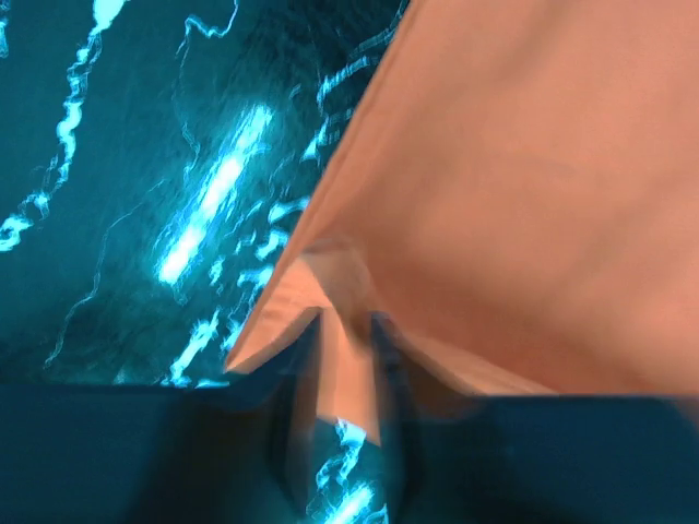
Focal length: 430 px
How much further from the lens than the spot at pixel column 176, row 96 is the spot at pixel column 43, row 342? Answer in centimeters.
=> Approximately 4.0 centimeters
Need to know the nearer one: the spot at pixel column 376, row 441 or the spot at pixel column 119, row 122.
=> The spot at pixel column 119, row 122
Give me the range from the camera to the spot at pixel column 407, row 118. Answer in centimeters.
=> Approximately 18.8 centimeters
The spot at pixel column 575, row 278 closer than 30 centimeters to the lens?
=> Yes
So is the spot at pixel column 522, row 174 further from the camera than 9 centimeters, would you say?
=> Yes
